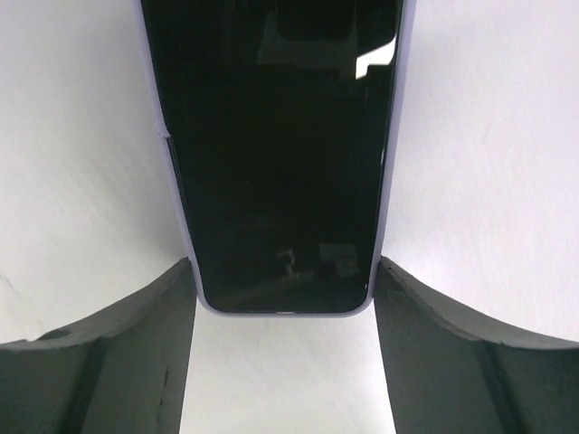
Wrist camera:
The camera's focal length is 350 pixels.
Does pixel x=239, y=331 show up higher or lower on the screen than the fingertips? lower
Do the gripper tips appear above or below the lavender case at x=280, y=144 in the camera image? below
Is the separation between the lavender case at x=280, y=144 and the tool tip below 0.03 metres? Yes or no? no
